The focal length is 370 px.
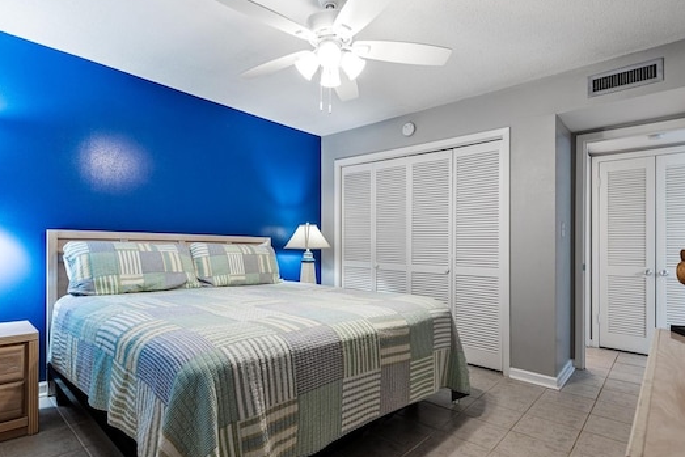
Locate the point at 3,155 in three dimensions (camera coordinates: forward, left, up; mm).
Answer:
(2334, 2276, 490)

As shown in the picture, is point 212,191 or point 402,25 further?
point 212,191

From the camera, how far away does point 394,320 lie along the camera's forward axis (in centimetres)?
193

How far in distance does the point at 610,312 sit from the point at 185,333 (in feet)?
14.5

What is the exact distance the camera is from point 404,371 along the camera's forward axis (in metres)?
1.94

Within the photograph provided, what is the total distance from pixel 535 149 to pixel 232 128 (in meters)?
2.79

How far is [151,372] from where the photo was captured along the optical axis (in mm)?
1212

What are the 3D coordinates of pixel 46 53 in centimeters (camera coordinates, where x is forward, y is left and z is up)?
(254, 213, 126)

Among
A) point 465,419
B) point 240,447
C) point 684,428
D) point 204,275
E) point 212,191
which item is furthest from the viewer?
point 212,191

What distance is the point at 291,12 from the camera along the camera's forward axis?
7.20 ft

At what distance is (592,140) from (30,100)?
14.7ft

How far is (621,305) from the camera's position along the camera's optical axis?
13.2 feet

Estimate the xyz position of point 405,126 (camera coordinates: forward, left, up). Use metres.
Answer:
(3.89, -0.64, 1.06)

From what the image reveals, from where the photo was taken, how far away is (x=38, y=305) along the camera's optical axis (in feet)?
7.94

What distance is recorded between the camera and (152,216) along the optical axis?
122 inches

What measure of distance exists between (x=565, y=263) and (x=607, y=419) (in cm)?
125

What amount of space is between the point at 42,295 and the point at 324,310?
2097 mm

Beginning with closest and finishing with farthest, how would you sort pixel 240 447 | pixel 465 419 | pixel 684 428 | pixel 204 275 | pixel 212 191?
pixel 684 428, pixel 240 447, pixel 465 419, pixel 204 275, pixel 212 191

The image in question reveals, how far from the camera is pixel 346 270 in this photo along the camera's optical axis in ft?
14.6

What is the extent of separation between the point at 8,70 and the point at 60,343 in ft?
6.16

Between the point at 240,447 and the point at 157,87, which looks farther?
the point at 157,87

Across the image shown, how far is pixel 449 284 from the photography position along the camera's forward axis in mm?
3594
